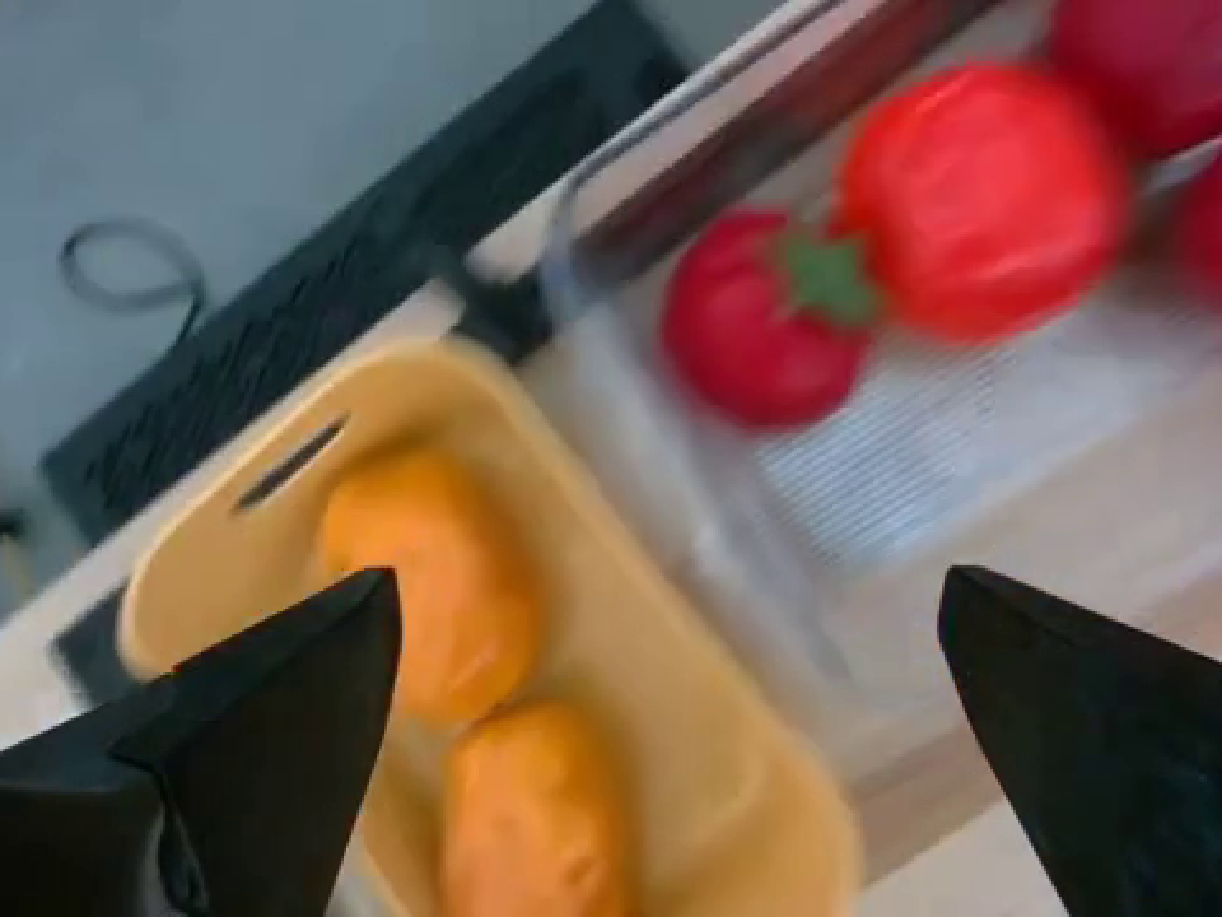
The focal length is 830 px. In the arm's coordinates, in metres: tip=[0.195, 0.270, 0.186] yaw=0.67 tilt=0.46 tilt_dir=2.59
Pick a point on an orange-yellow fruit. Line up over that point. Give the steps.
Orange-yellow fruit: pixel (416, 520)
Where the gripper would land: (716, 564)
Offset right in the picture: about -0.090 m
Offset up in the picture: about 0.015 m
Picture right, in the arm's axes = (cos(yaw), sin(yaw)) = (cos(0.67), sin(0.67)) = (0.784, 0.621)
Picture up, in the arm's axes = (-sin(yaw), cos(yaw)) = (-0.621, 0.784)
Move = offset right * picture right + offset up * picture up = -0.090 * (0.784, 0.621) + 0.015 * (-0.621, 0.784) = (-0.080, -0.044) m
New position = tip + move = (0.195, 0.270) + (-0.080, -0.044) = (0.115, 0.226) m
Length of the move = sqrt((-0.080)^2 + (-0.044)^2) = 0.091 m
Lined up to begin with (within 0.02 m)? 0.091 >= 0.02, so no
